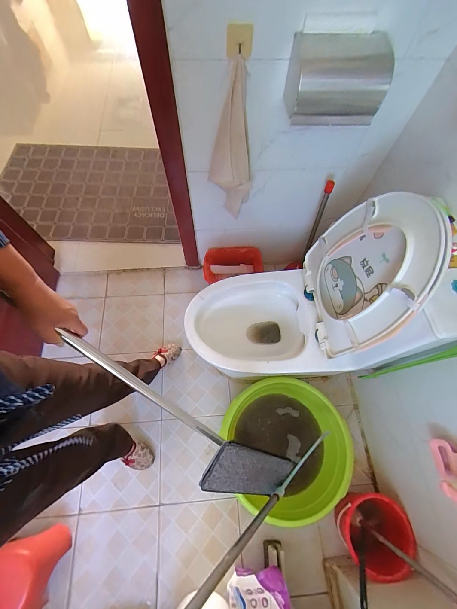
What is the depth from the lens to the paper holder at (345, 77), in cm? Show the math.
Edges: (287, 70), (394, 70)
Real size parallel to the image plane ~ 24.7 cm
Size in pixels = 394 - 287 = 107 px
Focal length ~ 260 px
Depth = focal length * real size / size in pixels = 260 * 24.7 / 107 = 60.0 cm
